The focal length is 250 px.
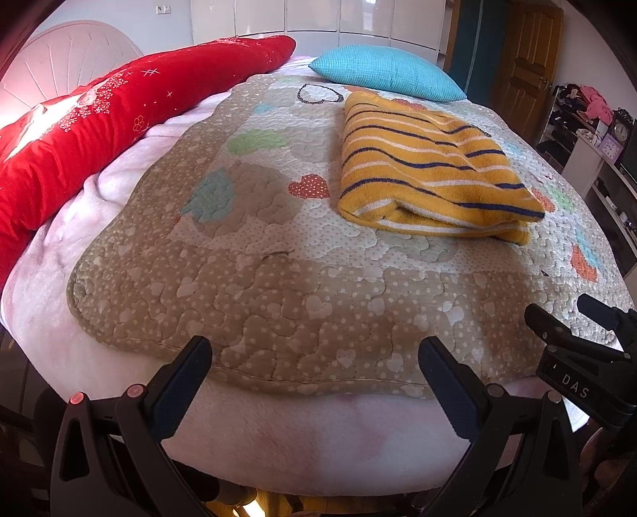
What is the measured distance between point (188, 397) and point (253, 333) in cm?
6.7

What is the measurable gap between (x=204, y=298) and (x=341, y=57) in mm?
647

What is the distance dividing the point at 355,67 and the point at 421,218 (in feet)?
1.782

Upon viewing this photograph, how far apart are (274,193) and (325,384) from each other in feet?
0.593

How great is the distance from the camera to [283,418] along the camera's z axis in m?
0.118

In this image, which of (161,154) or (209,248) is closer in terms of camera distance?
(209,248)

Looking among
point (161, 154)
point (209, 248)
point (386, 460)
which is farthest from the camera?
point (161, 154)

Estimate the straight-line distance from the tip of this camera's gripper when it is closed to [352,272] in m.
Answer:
0.060

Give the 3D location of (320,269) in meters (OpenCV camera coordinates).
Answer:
(0.004, 0.002, 0.177)

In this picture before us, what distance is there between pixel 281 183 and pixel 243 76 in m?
0.620

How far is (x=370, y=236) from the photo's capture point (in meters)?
0.198

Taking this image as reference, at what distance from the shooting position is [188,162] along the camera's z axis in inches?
10.74

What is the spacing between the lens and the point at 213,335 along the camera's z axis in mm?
138

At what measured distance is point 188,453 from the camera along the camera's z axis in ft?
0.320

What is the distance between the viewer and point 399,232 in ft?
0.659

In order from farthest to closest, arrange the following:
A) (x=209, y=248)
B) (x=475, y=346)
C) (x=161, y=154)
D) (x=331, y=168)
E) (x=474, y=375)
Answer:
(x=161, y=154)
(x=331, y=168)
(x=209, y=248)
(x=475, y=346)
(x=474, y=375)

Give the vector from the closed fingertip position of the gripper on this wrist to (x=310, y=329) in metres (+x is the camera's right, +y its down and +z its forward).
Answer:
(-0.002, 0.004, 0.016)

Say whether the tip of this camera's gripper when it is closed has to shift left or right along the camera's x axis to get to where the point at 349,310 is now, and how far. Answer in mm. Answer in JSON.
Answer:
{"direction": "right", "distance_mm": 22}

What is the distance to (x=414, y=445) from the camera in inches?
4.23

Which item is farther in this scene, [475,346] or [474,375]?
[475,346]

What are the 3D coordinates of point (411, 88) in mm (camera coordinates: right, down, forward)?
(262, -482, 496)

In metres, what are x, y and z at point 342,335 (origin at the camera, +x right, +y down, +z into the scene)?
(0.017, 0.042, 0.144)

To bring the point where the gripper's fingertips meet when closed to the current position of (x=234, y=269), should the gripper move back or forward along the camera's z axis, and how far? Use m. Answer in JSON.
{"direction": "forward", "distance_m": 0.043}

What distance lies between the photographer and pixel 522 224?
0.581 ft

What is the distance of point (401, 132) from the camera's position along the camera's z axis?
0.689ft

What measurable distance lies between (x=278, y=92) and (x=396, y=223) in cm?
47.3

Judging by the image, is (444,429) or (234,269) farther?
(234,269)
